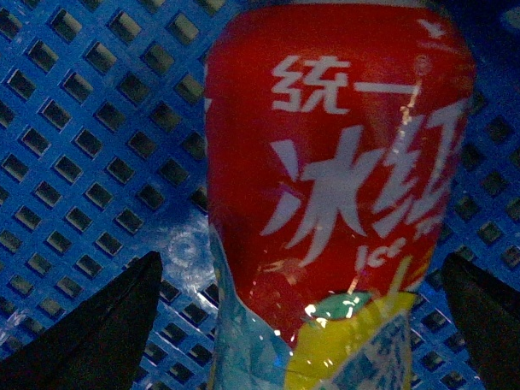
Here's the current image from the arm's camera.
1. Are my finger tips less than 0.05 m off from the blue perforated crate located at (84, 109)?
A) No
B) Yes
A) No
2. The drink located at (340, 150), left or right of the fingertips, and how much?
right 0.004 m
3. Homework: in the wrist camera image, how far above or below the gripper axis is the drink located at (340, 150)?
A) up 0.046 m
B) down 0.046 m
A) up 0.046 m
